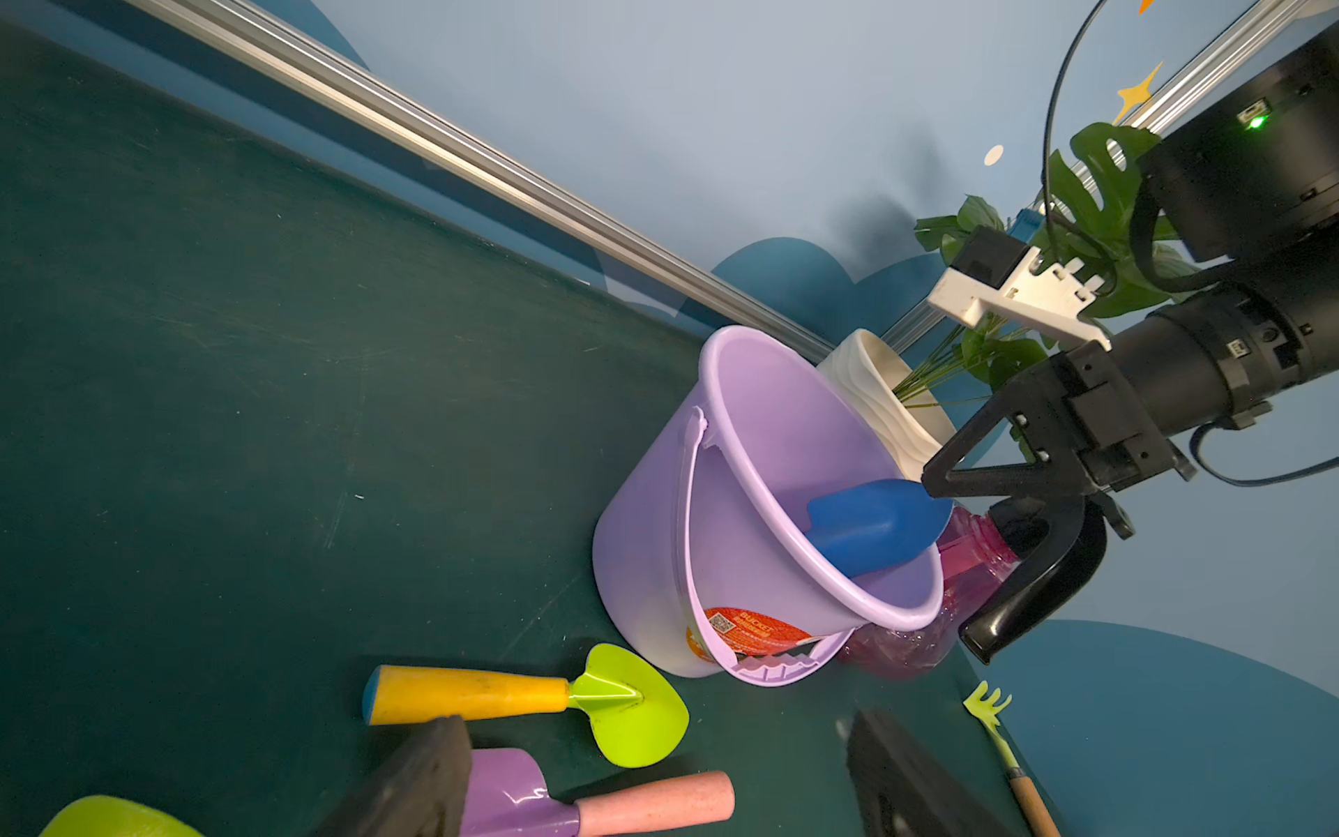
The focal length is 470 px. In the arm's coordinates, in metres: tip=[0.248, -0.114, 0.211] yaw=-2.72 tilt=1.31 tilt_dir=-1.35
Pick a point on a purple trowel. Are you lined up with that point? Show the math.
Purple trowel: at (509, 806)
Spot straight below the gripper: below the picture
Error right in the picture ≈ 0.045 m
Error up in the picture ≈ 0.016 m
Picture right, in the arm's axes = (cos(yaw), sin(yaw)) = (cos(-2.72), sin(-2.72)) = (-0.912, -0.409)
Picture up, in the arm's axes = (-sin(yaw), cos(yaw)) = (0.409, -0.912)
Move = error right · picture right + error up · picture up = 0.045 · (-0.912, -0.409) + 0.016 · (0.409, -0.912) = (-0.034, -0.033) m
Goal = tip + move = (0.248, -0.114) + (-0.034, -0.033) = (0.214, -0.147) m
Distance to move = √((-0.034)² + (-0.033)²) = 0.047 m
Lined up (within 0.02 m)? 0.047 ≥ 0.02, so no
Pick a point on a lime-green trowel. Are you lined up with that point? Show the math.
Lime-green trowel: at (634, 707)
Spot straight below the gripper: below the picture
Error right in the picture ≈ 0.110 m
Error up in the picture ≈ 0.068 m
Picture right, in the arm's axes = (cos(yaw), sin(yaw)) = (cos(-2.72), sin(-2.72)) = (-0.912, -0.409)
Picture up, in the arm's axes = (-sin(yaw), cos(yaw)) = (0.409, -0.912)
Move = error right · picture right + error up · picture up = 0.110 · (-0.912, -0.409) + 0.068 · (0.409, -0.912) = (-0.073, -0.107) m
Goal = tip + move = (0.248, -0.114) + (-0.073, -0.107) = (0.175, -0.221) m
Distance to move = √((-0.073)² + (-0.107)²) = 0.130 m
Lined up (within 0.02 m)? 0.130 ≥ 0.02, so no
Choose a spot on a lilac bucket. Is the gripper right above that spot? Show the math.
Lilac bucket: at (713, 577)
Spot straight below the gripper: below the picture
Error right in the picture ≈ 0.094 m
Error up in the picture ≈ 0.100 m
Picture right, in the arm's axes = (cos(yaw), sin(yaw)) = (cos(-2.72), sin(-2.72)) = (-0.912, -0.409)
Picture up, in the arm's axes = (-sin(yaw), cos(yaw)) = (0.409, -0.912)
Move = error right · picture right + error up · picture up = 0.094 · (-0.912, -0.409) + 0.100 · (0.409, -0.912) = (-0.045, -0.130) m
Goal = tip + move = (0.248, -0.114) + (-0.045, -0.130) = (0.203, -0.244) m
Distance to move = √((-0.045)² + (-0.130)²) = 0.138 m
Lined up (within 0.02 m)? 0.138 ≥ 0.02, so no
